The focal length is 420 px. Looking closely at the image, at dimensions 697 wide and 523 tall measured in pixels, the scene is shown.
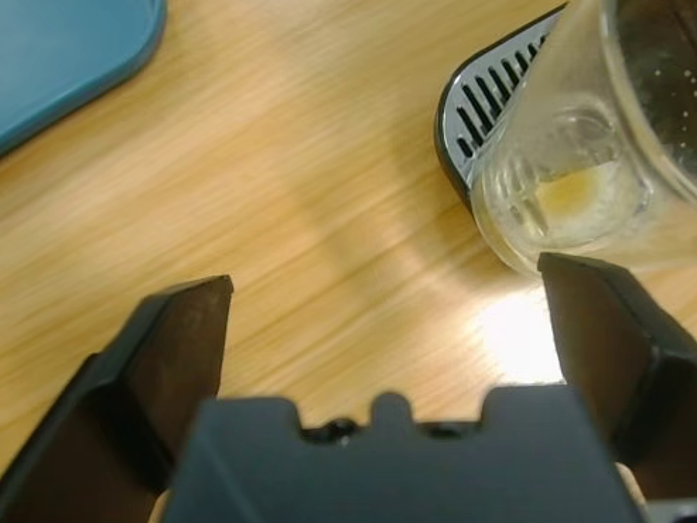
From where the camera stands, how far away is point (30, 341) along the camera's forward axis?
0.160 meters

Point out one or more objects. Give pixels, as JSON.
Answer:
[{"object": "small clear drinking glass", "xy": [639, 127]}, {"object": "shallow yellowish-brown coffee", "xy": [571, 197]}]

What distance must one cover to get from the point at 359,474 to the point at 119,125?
0.572 ft

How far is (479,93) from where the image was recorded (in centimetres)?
15.7

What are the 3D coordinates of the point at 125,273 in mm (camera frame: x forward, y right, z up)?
(166, -84, -5)

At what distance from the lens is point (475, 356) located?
16.5cm

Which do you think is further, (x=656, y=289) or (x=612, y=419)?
(x=656, y=289)

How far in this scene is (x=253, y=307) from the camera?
0.165 meters

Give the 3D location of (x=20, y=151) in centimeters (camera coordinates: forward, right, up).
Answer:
(17.2, -12.4, 4.1)

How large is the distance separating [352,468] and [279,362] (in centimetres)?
11.9

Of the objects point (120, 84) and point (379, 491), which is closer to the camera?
point (379, 491)

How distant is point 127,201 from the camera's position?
0.559 ft

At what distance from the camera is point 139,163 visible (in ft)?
0.568

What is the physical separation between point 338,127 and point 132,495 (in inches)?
5.71

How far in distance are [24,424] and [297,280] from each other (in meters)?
0.112

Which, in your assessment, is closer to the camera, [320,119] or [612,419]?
[612,419]

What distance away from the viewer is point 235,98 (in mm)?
179

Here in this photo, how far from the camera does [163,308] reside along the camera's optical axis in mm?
91
